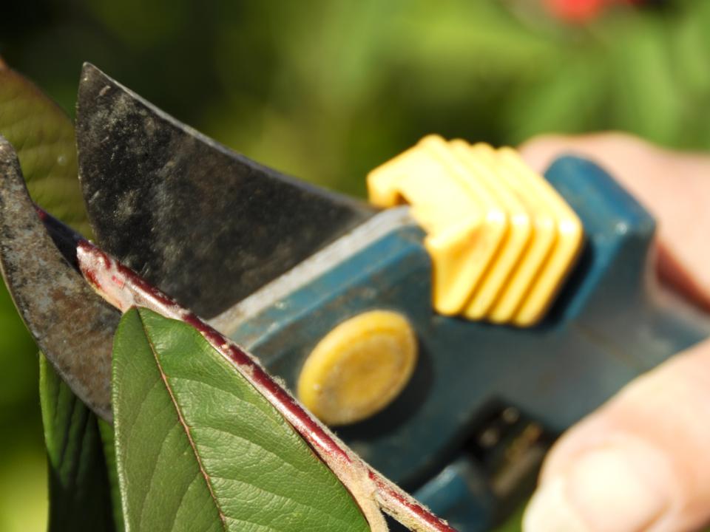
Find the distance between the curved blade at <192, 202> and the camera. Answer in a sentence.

The distance between the camera and the curved blade at <192, 202> comes out to 199 mm.

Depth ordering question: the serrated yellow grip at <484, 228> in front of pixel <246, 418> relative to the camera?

no

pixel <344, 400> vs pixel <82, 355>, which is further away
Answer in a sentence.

Of pixel <344, 400> and pixel <82, 355>, the more distant from the viewpoint is pixel <344, 400>.

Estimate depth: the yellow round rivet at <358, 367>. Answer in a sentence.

The z-distance from the camera to the yellow round rivet at <358, 367> is 214 mm.

